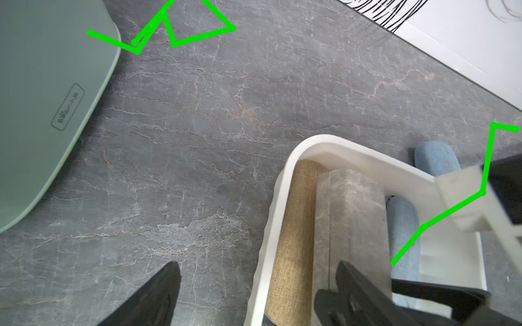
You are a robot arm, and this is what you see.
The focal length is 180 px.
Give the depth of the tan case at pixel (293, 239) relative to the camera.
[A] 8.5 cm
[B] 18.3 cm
[B]
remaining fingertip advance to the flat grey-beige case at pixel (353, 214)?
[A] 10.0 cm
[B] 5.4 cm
[B]
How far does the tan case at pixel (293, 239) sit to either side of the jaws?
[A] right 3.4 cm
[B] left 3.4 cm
[A]
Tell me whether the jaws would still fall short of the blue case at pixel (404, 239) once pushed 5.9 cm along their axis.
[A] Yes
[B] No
[A]
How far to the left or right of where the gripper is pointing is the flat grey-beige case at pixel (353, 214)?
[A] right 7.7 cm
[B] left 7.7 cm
[A]
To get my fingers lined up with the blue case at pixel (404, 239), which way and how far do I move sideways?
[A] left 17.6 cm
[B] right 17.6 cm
[B]
